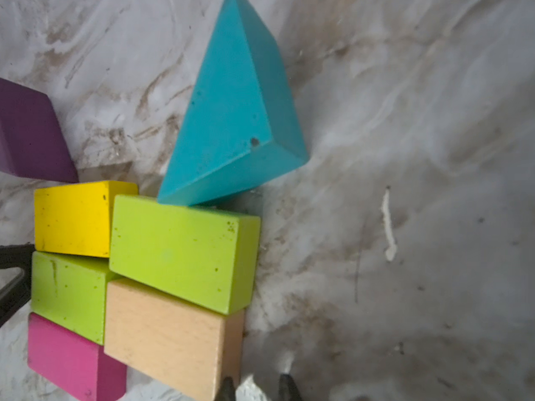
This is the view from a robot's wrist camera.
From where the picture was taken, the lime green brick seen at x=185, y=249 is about 9.7 cm away.
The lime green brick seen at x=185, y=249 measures 2.9 cm across.
